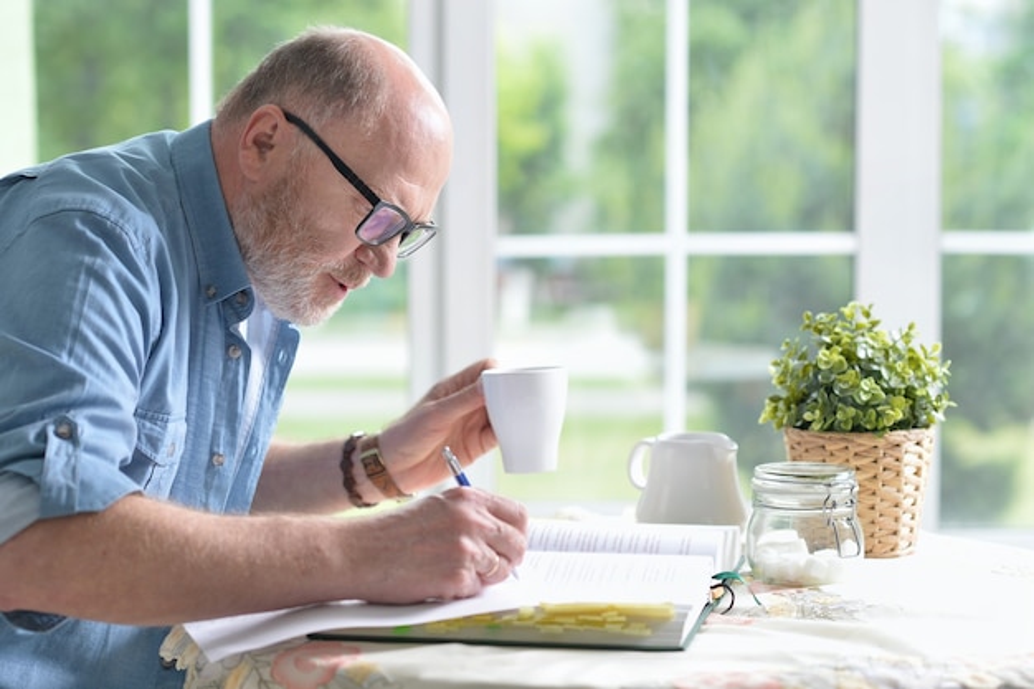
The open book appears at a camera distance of 137 cm.
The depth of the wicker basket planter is 159 cm.
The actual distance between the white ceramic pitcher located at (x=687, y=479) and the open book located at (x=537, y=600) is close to 33 cm.
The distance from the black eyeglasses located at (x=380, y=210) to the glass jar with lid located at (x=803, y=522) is 42 cm.
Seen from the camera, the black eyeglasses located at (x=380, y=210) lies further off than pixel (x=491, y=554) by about 21 cm.
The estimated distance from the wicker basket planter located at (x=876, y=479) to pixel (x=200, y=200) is 59 cm.
